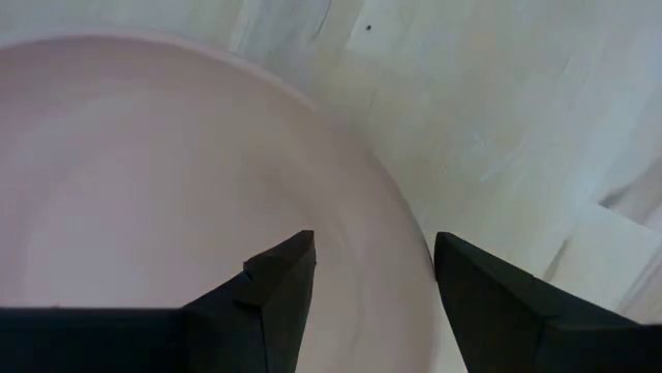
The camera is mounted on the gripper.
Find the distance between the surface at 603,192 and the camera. It's 15.5cm away.
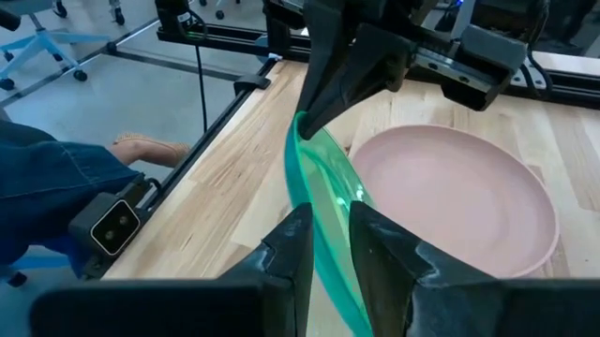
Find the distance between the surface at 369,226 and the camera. It's 8.5cm away.
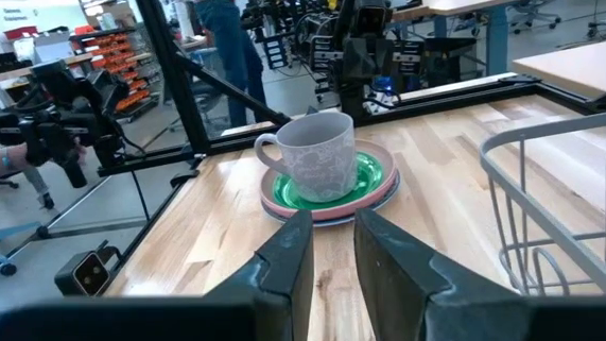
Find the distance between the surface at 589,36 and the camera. It's 339.0cm away.
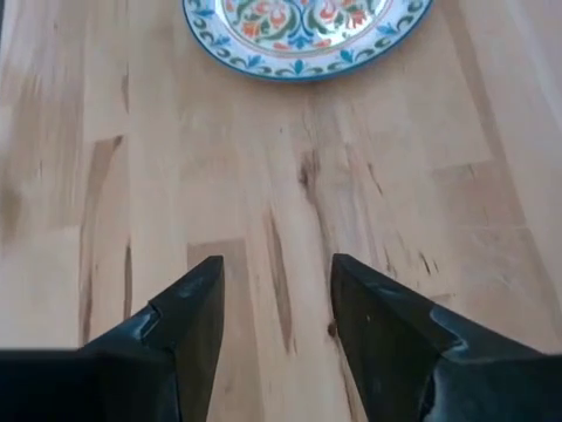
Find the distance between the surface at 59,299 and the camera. It's 27.6cm away.
